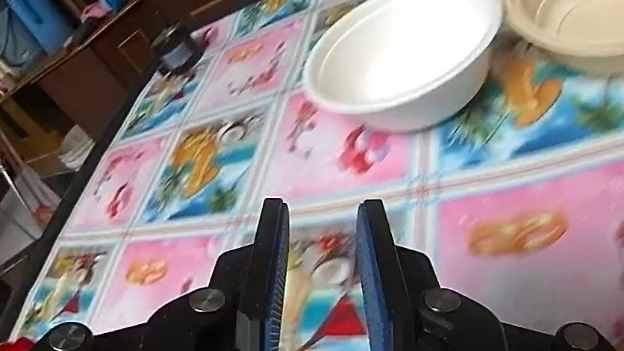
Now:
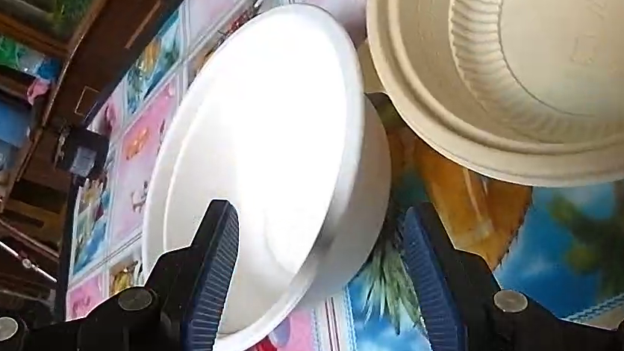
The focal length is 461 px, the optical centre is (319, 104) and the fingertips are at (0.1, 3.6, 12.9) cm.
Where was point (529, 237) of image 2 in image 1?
[557, 108]
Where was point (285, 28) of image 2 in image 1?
out of view
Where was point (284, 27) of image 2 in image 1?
out of view
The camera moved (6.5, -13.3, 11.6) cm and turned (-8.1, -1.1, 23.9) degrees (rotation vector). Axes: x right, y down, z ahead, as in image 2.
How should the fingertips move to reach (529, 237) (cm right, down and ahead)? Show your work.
Match in image 1: (557, 108)
Lens distortion: too large to triangulate
Estimated depth ≈ 13.0 cm
Right of the camera ≈ 6.6 cm
Down from the camera ≈ 4.2 cm
From the fingertips = (right, down, depth) − fingertips = (6.6, 4.2, 13.0) − (0.1, 3.6, 12.9) = (6.5, 0.6, 0.1) cm
Would closing now pinch that exact spot? no
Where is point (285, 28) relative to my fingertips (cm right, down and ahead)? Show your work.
Match in image 1: out of view, so can't triangulate
Estimated depth ≈ 19.0 cm
Right of the camera = (x − centre x) × depth ÷ focal length = (285 − 319) × 19.0 ÷ 461 = -1.4 cm
Down from the camera = (y − centre y) × depth ÷ focal length = (28 − 104) × 19.0 ÷ 461 = -3.1 cm
From the fingertips = (right, down, depth) − fingertips = (-1.4, -3.1, 19.0) − (0.1, 3.6, 12.9) = (-1.5, -6.7, 6.1) cm
Would closing now pinch that exact spot? no
